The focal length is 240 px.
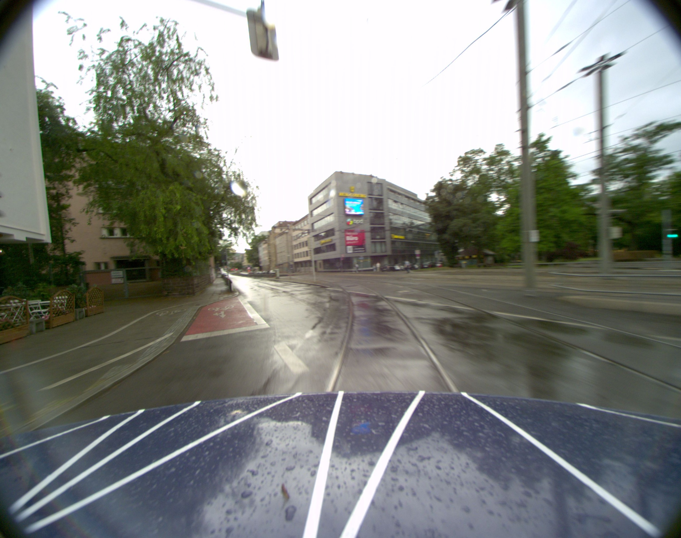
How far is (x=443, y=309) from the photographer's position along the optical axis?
8463mm

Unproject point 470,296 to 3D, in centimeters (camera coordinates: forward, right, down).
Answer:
(1112, 598, 115)

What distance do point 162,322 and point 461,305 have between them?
1079 centimetres

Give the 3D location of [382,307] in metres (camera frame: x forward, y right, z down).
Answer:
(9.49, 1.63, 1.42)

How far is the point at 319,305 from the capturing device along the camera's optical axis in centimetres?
1048

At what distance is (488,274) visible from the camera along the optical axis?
80.8 ft

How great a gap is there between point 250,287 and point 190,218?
9.05 m

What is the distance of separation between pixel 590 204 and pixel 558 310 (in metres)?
26.8

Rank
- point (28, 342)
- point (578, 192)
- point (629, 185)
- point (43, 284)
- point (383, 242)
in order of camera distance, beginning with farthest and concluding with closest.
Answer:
point (383, 242)
point (629, 185)
point (578, 192)
point (43, 284)
point (28, 342)

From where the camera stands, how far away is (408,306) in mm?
9255

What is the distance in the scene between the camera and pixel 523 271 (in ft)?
30.4

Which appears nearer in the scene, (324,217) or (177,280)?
(177,280)

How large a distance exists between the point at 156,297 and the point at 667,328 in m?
23.6

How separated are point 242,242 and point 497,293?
64.8 feet

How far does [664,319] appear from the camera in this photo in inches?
233

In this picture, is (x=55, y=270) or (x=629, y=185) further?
(x=629, y=185)

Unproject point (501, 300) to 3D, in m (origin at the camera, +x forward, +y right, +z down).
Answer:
(9.52, 6.37, 1.16)

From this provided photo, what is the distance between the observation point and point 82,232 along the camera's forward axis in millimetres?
28568

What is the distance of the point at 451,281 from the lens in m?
19.5

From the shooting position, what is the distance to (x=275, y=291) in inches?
684

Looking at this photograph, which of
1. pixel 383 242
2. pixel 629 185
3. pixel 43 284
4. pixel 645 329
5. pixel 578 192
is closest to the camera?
pixel 645 329

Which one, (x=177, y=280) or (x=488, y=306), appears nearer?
(x=488, y=306)

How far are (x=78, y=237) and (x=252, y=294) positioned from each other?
27.9m
